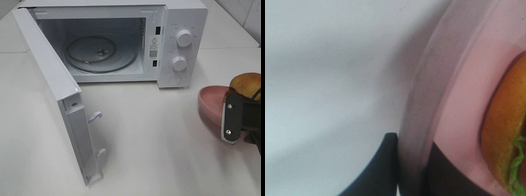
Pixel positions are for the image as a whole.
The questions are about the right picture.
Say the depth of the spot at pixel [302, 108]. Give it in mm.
152 mm.
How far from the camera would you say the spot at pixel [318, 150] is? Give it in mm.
164 mm.
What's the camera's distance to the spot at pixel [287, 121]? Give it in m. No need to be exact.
0.15 m.
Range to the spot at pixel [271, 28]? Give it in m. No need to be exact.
0.14 m.
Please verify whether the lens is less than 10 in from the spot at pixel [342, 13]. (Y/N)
Y.
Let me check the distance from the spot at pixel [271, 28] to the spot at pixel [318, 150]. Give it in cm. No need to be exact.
7 cm.
